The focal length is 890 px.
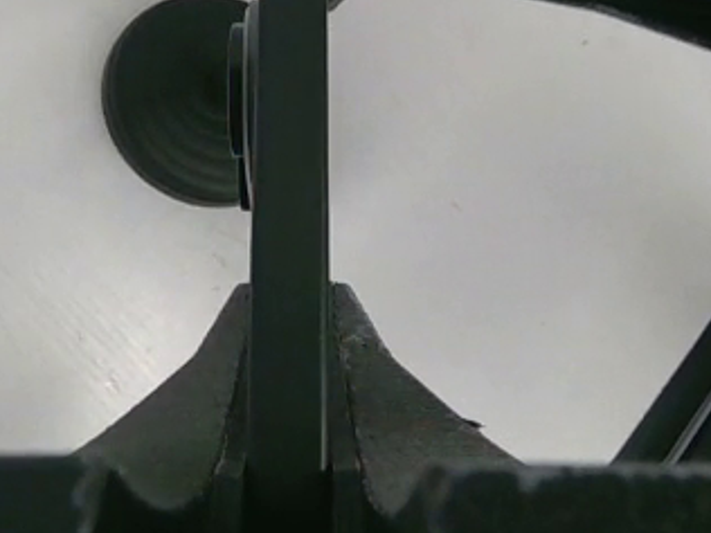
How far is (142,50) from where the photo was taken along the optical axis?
42.5 centimetres

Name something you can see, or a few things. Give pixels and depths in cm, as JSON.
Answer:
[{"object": "phone", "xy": [291, 165], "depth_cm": 9.5}]

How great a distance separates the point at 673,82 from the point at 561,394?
0.760ft

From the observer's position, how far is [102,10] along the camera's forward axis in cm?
43.1

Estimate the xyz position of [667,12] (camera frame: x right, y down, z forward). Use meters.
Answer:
(0.085, -0.070, 0.241)

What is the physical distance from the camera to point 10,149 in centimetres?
40.1

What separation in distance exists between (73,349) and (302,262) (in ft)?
1.094

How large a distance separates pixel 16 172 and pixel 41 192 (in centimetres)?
1.5

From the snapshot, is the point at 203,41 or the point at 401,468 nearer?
the point at 401,468

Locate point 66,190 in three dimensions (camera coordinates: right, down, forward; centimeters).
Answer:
(-13.7, -3.6, 41.0)

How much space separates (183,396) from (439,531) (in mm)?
64

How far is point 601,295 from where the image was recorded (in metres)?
0.534

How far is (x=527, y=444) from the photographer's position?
0.494 meters

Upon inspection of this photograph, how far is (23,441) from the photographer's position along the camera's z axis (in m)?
0.385

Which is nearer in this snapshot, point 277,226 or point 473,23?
point 277,226

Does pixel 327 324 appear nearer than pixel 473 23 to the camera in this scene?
Yes

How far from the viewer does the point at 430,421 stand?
0.292 feet

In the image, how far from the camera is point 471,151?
511 mm
